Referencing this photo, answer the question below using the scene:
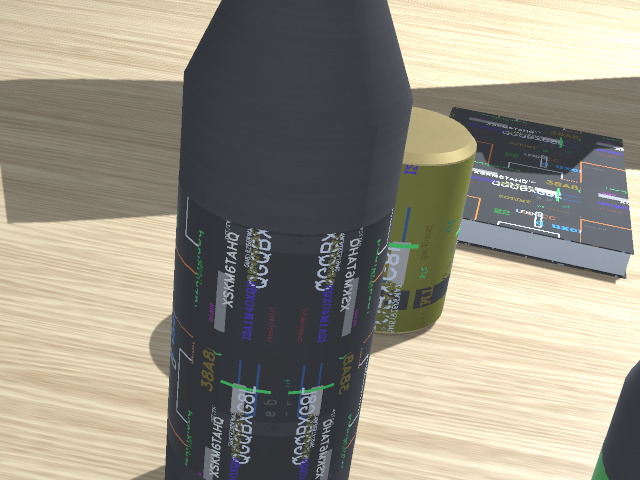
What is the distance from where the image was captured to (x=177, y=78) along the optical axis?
0.84m

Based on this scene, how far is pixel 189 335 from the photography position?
33.1cm

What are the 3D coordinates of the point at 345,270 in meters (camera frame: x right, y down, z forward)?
(0.008, 0.010, 0.310)

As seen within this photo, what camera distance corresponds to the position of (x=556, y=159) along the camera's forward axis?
72.5cm

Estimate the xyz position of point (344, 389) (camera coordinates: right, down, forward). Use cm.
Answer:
(0.9, 5.4, 34.1)

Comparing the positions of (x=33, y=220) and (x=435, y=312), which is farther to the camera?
(x=33, y=220)

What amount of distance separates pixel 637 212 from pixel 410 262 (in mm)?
282

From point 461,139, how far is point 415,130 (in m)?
0.02

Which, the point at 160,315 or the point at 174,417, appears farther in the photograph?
the point at 160,315

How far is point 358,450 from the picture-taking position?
43.6 cm

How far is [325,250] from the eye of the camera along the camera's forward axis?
302 mm

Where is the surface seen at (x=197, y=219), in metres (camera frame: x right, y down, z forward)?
(-0.040, -0.007, 0.309)

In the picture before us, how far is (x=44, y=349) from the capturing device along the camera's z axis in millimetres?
476

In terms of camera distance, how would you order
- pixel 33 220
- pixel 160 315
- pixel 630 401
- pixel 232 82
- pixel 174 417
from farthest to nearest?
1. pixel 33 220
2. pixel 160 315
3. pixel 174 417
4. pixel 232 82
5. pixel 630 401

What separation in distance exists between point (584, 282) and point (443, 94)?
332mm

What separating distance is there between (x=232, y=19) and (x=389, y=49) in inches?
1.93

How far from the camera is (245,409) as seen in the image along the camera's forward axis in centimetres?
33.1

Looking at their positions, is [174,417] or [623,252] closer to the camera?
[174,417]

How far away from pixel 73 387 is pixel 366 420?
14.1cm

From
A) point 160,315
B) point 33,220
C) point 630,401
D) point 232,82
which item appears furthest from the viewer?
point 33,220

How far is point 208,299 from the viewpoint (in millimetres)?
317

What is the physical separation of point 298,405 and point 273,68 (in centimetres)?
12.1

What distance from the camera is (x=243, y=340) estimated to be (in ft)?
1.04
